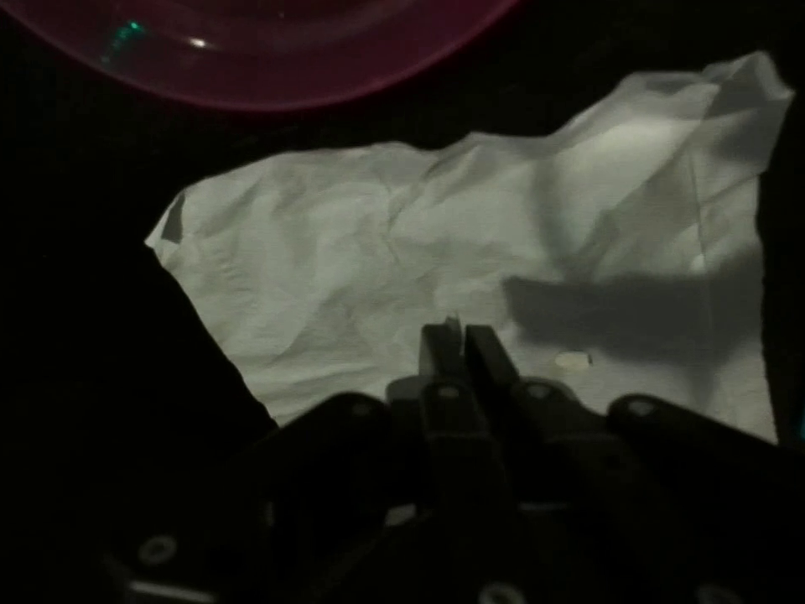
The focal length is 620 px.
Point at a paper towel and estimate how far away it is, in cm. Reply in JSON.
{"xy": [322, 231], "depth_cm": 21.5}
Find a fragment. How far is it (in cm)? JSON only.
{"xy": [573, 360], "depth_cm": 23.8}
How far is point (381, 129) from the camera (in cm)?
19.3
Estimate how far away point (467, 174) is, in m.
0.20
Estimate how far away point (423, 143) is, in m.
0.20
